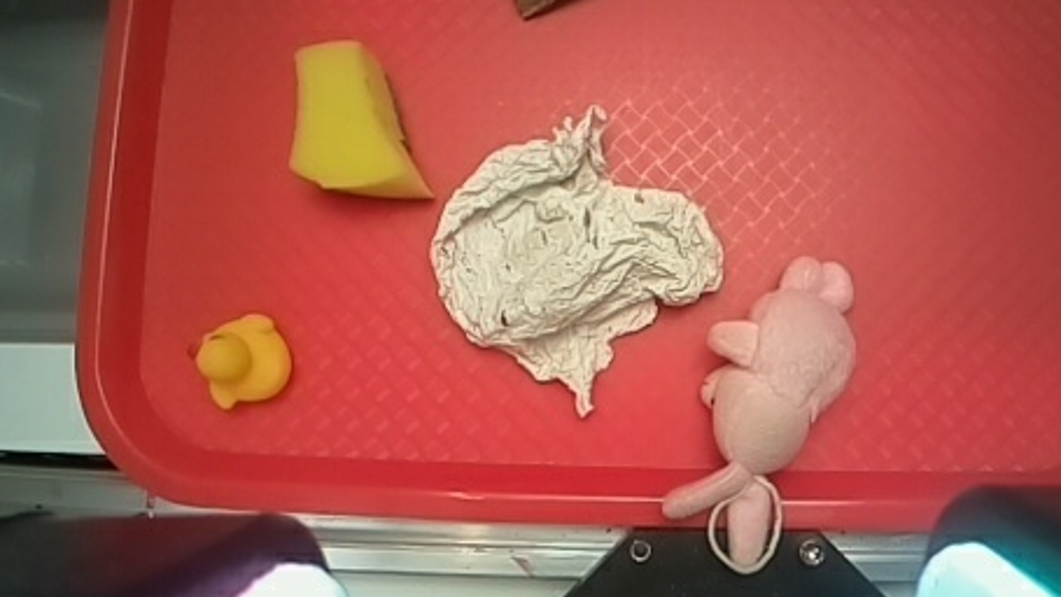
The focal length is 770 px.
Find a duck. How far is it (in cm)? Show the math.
Pixel: (241, 355)
Endpoints: (208, 380), (285, 341)
Size in the image = √((285 - 208)² + (380 - 341)²) = 86 px
Real size ≈ 3.1 cm
Distance = focal length × real size / size in the image = 770 × 3.1 / 86 = 27.8 cm
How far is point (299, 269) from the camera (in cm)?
30.1
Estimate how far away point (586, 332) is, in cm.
28.8
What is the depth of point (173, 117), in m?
0.31
